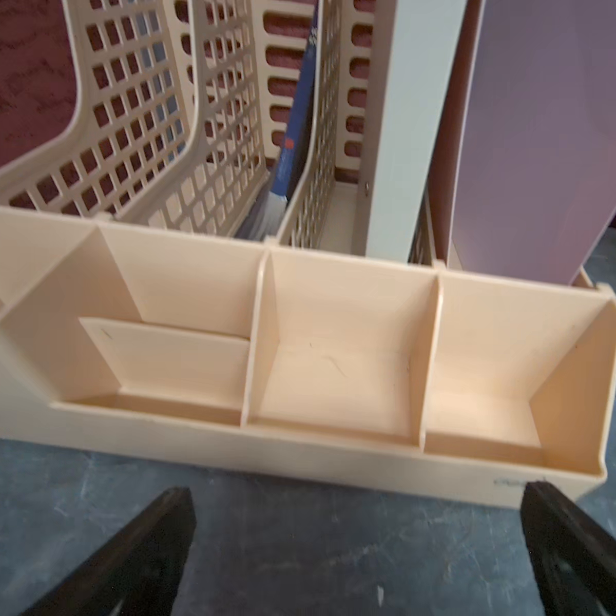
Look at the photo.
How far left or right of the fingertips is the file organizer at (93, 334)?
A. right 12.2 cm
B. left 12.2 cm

B

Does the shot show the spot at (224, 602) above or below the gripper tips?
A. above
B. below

B

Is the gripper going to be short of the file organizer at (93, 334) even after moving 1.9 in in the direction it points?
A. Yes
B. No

A

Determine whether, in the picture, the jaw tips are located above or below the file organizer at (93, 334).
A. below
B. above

A

